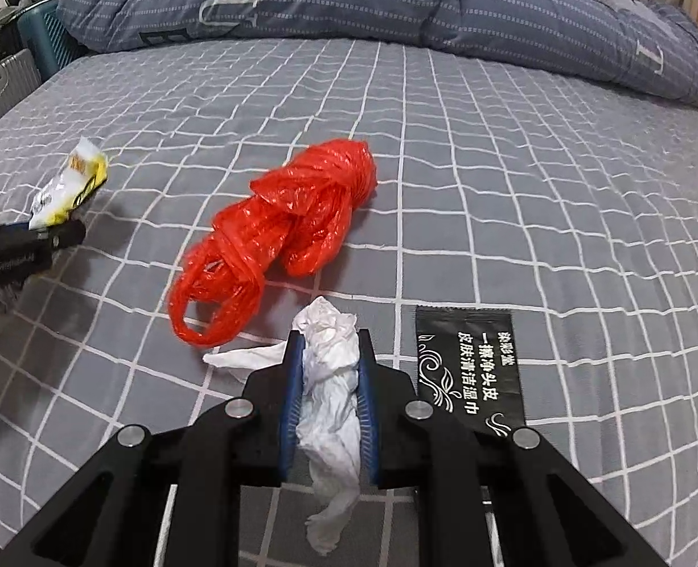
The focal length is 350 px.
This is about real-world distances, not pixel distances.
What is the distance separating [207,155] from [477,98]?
1.194ft

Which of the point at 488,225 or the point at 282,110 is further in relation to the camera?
the point at 282,110

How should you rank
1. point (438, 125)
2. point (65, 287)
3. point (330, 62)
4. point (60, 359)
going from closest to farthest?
point (60, 359), point (65, 287), point (438, 125), point (330, 62)

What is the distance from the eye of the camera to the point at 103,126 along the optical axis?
0.354m

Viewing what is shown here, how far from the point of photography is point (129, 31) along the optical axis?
22.63 inches

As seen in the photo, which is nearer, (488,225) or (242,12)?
(488,225)

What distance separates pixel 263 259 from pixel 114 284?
0.421 feet

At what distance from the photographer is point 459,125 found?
1.143ft

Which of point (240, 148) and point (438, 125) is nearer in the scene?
point (240, 148)

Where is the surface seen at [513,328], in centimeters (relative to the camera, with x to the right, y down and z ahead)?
(9.7, 2.8, 19.1)

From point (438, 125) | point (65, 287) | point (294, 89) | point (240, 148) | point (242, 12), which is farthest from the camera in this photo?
point (242, 12)

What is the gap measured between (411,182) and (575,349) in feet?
0.576

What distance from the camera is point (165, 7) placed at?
0.527m

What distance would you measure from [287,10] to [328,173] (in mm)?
581

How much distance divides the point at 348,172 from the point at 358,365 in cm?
13.3

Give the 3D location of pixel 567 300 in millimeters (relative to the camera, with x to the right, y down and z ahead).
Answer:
(146, 14, 202)

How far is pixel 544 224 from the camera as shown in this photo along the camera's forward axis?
244mm

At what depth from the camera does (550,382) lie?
0.551 ft

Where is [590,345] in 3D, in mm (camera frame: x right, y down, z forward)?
(153, 42, 182)

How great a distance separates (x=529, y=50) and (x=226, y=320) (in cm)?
72.8

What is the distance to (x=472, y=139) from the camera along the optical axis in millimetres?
328

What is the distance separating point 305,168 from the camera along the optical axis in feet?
0.621

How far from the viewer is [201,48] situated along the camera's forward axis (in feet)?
1.870
